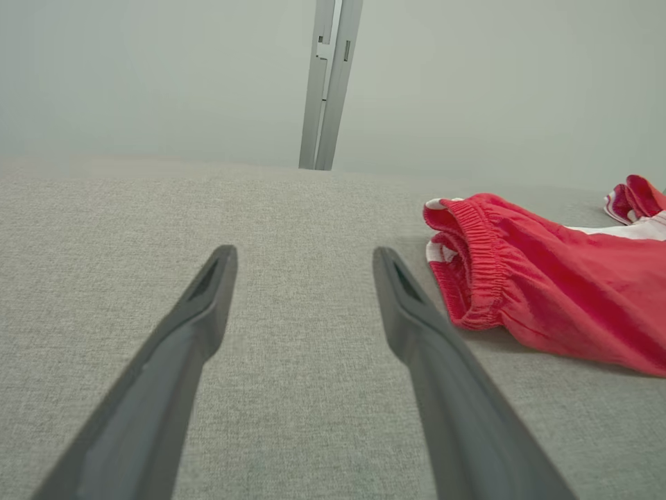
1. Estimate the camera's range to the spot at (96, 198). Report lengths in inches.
approximately 12.0 in
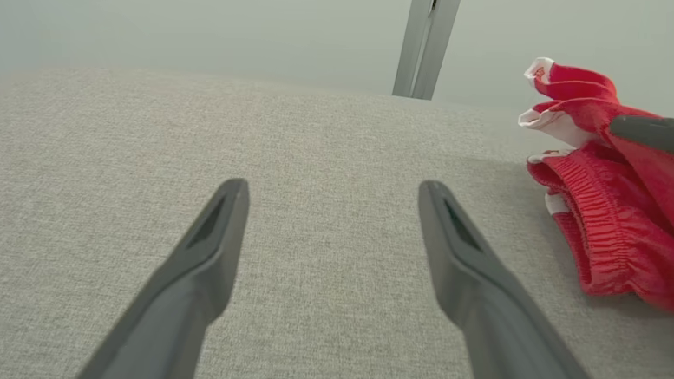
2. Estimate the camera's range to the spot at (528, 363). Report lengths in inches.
approximately 2.7 in
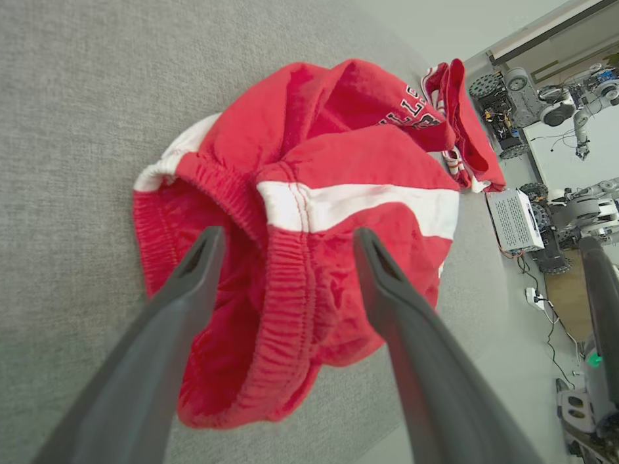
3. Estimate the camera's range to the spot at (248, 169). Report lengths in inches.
approximately 5.5 in
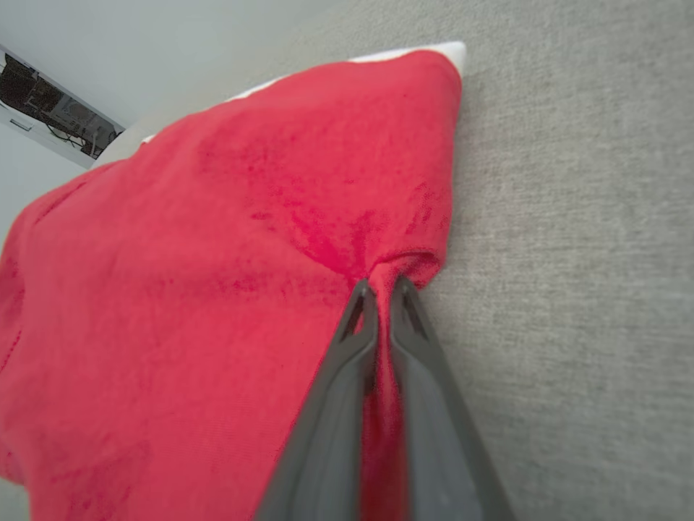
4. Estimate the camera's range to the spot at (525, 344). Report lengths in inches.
approximately 3.6 in
